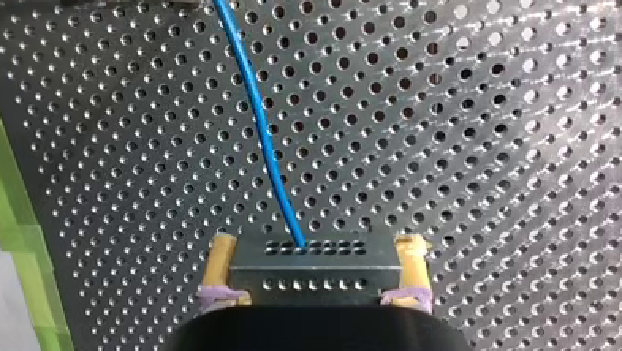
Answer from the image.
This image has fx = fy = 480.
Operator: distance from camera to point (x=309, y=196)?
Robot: Roughly 370 millimeters.
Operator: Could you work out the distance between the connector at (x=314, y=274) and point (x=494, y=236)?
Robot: Roughly 275 millimeters.
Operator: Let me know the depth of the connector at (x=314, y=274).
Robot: Around 111 millimeters.
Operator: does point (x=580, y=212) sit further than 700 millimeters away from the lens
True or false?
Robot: false
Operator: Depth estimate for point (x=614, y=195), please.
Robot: 325 millimeters or so.
